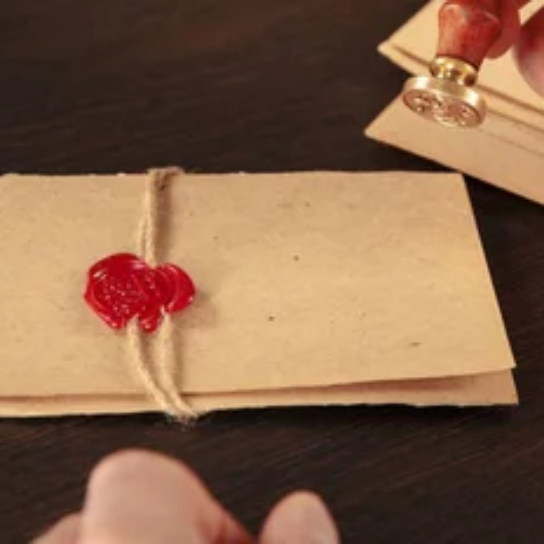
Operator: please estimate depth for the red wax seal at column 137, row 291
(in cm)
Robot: Looks like 81.1 cm.
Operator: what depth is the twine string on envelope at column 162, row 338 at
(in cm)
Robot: It's about 80.5 cm away.
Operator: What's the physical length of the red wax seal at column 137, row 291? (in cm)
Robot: 3.0 cm end to end.
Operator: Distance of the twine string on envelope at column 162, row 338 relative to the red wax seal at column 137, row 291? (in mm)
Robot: Best guess: 16 mm.
